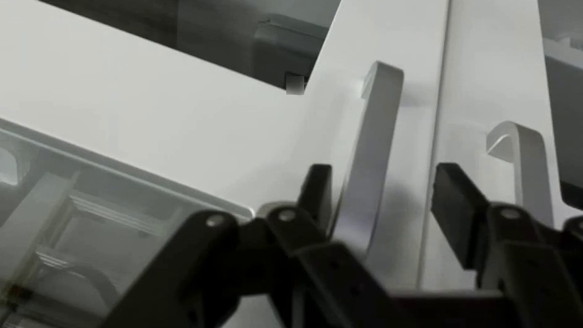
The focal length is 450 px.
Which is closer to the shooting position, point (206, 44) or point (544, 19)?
point (206, 44)

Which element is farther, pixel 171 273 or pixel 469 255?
pixel 469 255

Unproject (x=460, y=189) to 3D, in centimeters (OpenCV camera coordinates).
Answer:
(5.8, 0.9, 15.6)

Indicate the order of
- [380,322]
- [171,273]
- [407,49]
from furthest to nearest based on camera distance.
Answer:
[407,49] > [171,273] > [380,322]

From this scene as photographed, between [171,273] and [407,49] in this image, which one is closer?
[171,273]

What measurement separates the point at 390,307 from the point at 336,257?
0.75 inches

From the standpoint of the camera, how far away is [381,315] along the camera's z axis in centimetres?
8.0

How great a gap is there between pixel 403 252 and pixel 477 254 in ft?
0.10

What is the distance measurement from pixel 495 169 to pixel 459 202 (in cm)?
6.4

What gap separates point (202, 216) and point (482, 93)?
0.18m

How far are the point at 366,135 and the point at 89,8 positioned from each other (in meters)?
0.41

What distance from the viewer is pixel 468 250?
14.5 centimetres

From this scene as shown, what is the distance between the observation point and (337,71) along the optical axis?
0.729 feet

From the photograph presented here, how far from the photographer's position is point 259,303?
0.15 metres

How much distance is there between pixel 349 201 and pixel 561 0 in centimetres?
54.2

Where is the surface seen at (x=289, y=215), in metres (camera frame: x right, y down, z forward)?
(0.000, 0.014, 0.125)

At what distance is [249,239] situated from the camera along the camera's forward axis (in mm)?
121

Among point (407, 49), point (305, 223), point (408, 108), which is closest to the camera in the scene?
point (305, 223)

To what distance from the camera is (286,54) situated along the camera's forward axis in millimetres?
414

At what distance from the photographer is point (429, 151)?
200 millimetres

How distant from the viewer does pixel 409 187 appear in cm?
18.7

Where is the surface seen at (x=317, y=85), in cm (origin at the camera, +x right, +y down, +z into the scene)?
(1.2, -3.8, 21.5)

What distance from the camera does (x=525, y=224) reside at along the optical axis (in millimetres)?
121
